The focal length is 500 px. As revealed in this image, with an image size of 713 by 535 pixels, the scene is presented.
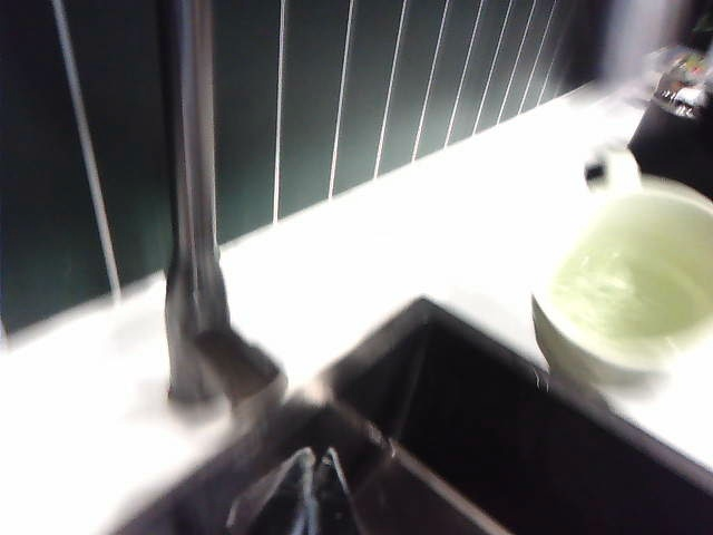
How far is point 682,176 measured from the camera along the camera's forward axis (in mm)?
836

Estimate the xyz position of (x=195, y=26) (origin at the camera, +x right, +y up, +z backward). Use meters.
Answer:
(-0.076, 0.109, -0.228)

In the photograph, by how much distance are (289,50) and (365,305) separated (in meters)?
0.24

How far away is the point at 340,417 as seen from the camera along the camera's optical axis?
0.46 m

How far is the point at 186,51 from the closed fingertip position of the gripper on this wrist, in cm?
20.6

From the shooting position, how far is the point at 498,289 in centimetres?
54.7

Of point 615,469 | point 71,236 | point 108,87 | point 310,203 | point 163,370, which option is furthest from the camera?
point 310,203

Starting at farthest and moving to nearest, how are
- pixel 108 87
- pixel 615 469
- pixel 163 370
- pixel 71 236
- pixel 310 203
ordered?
pixel 310 203 > pixel 615 469 > pixel 163 370 > pixel 71 236 > pixel 108 87

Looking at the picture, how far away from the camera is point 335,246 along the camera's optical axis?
566 mm

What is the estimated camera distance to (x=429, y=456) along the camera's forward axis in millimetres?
576

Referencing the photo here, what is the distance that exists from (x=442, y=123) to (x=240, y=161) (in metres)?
0.32

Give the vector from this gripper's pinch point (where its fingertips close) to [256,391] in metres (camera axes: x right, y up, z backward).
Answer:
(-0.058, -0.038, -0.216)

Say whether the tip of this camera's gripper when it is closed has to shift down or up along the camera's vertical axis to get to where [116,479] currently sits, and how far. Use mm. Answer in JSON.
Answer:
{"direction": "down", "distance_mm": 96}

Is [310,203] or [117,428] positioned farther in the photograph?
[310,203]

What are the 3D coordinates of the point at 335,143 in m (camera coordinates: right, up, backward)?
(-0.029, 0.122, -0.492)

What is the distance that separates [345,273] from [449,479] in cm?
26.1

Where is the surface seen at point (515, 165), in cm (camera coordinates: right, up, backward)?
(23.9, 16.6, -81.3)

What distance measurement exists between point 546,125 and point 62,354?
2.745 ft

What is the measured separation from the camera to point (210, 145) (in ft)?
0.87

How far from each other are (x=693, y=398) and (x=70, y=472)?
506 mm

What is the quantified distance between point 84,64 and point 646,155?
2.864ft

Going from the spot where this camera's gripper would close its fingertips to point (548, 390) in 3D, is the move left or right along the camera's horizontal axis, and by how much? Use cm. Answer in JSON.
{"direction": "right", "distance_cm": 17.1}

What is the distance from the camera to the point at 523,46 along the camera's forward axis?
70.3cm

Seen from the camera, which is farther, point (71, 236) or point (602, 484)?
point (602, 484)

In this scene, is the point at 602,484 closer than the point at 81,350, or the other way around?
the point at 81,350

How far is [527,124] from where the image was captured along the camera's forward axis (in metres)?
0.85

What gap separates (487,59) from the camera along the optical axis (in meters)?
0.64
